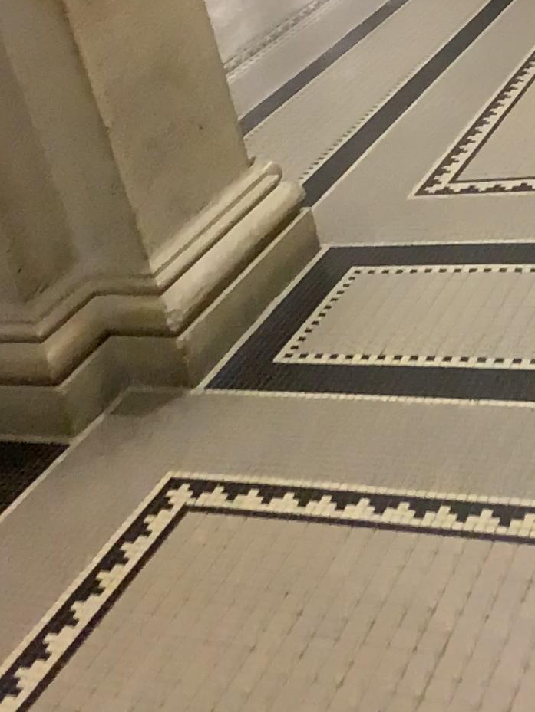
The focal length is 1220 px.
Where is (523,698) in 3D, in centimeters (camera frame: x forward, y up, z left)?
(177, -49, -36)

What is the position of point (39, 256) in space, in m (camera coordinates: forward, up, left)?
(2.84, 0.23, 0.52)

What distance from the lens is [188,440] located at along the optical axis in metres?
2.65

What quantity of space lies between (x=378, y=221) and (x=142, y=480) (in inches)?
46.8

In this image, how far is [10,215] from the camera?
276 centimetres

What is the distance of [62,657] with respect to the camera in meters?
2.13

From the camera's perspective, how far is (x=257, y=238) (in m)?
3.18

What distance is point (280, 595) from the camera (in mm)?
2124

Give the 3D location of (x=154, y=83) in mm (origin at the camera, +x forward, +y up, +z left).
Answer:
(2900, 651, 272)

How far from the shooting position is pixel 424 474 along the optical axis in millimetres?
2331

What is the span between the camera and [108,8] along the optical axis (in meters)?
2.71

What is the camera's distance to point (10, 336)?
2.79 m

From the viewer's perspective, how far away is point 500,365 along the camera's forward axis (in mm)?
2587

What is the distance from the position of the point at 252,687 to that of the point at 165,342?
44.8 inches
